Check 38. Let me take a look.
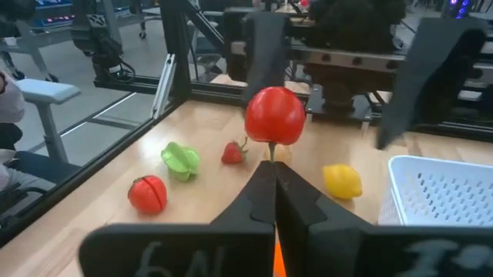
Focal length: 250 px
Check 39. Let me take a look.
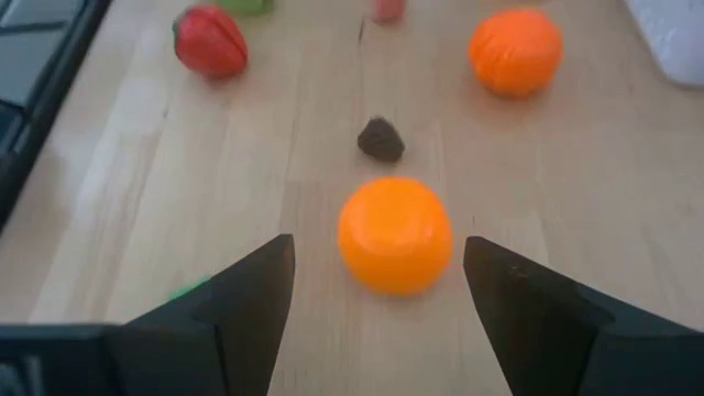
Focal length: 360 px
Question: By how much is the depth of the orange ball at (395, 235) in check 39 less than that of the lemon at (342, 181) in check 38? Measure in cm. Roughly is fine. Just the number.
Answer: 18

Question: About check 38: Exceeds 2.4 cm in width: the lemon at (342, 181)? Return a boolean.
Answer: True

